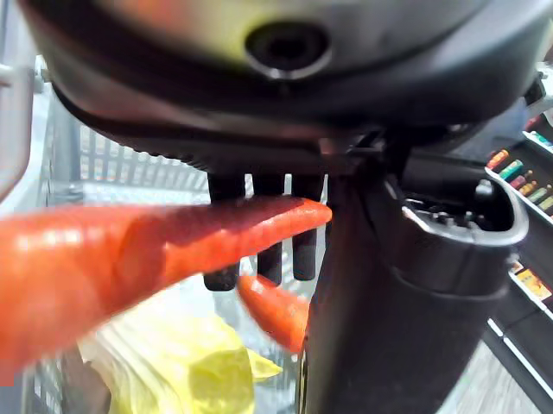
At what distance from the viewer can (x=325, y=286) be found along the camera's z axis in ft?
0.240

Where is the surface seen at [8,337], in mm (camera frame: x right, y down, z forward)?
(-91, 38, 81)

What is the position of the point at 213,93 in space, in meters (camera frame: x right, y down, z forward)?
(-0.014, -0.023, 0.047)

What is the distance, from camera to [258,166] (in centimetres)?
6.9

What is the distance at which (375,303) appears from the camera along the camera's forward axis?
5.4cm

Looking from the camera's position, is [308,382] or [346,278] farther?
[308,382]

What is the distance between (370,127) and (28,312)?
0.374 feet

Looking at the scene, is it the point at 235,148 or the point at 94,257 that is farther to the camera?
the point at 94,257

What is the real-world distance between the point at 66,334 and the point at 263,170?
83 millimetres

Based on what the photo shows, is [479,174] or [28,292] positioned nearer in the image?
[479,174]

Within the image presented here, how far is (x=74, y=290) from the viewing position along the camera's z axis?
3.22 inches

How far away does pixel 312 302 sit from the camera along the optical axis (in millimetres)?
86

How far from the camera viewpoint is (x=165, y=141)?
0.060 m

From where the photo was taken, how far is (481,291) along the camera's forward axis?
0.151 ft

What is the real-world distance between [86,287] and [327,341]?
77 mm

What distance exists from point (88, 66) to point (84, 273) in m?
0.066

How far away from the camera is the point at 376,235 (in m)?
0.053
